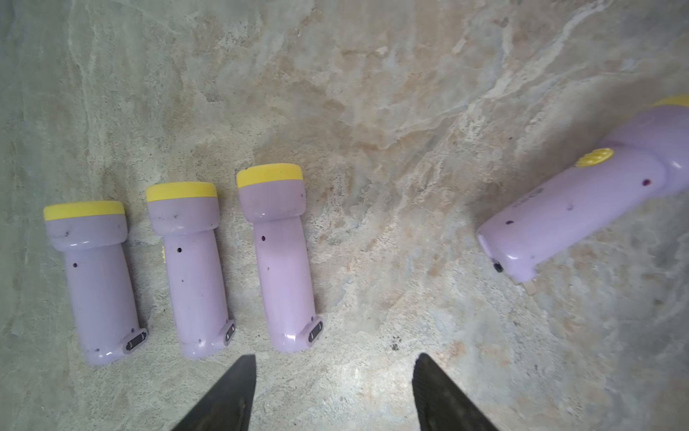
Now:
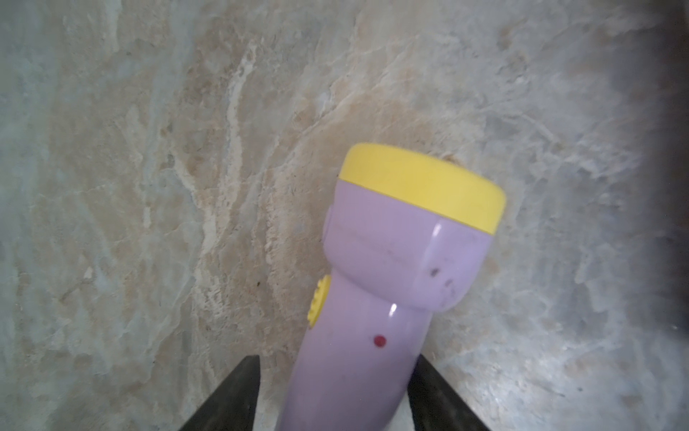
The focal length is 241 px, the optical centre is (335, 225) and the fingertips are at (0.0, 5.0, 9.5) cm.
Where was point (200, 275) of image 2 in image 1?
[473, 108]
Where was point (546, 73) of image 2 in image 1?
out of view
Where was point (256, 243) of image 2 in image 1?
[526, 114]
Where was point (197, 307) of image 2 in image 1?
[456, 126]
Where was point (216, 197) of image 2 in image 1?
[520, 69]
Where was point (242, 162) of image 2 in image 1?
[552, 61]
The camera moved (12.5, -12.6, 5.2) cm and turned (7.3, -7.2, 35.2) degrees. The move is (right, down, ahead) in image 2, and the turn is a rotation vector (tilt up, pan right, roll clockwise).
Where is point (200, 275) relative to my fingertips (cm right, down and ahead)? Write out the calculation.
Match in image 1: (473, 108)
Lens distortion: small
With the camera's turn undone = (473, 108) rotated by (-7.3, 7.2, -35.2) degrees = (417, 72)
Parallax in x = 417 - 200 = 217 px
Pixels from centre = 417 - 335 = 82 px
Depth = (focal length · move right - pixels from centre · move ahead) / parallax = (241 · 12.5 - 82 · 5.2) / 217 = (3012.5 - 426.4) / 217 = 2586.1 / 217 = 11.9 cm
Right of the camera ≈ -6.6 cm
Down from the camera ≈ 2.3 cm
Offset = (right, down, depth) - fingertips = (-6.6, 2.3, 11.9) - (0.0, 5.0, 9.5) = (-6.6, -2.7, 2.4) cm
Between the fingers? no
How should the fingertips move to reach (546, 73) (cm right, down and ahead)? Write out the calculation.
Match in image 1: out of view, so can't triangulate
Depth by eye ≈ 8.1 cm
Right of the camera ≈ 7.1 cm
Down from the camera ≈ -4.8 cm
Offset = (right, down, depth) - fingertips = (7.1, -4.8, 8.1) - (0.0, 5.0, 9.5) = (7.1, -9.8, -1.4) cm
Between the fingers? no
